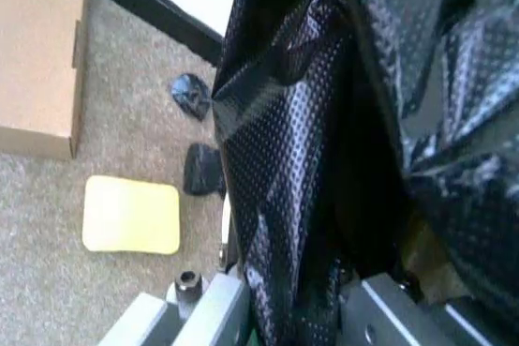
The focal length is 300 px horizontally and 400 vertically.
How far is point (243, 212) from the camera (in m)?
0.092
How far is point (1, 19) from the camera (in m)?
0.320
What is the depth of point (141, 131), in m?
0.431
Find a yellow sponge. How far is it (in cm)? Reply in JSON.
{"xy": [131, 216], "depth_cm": 37.4}
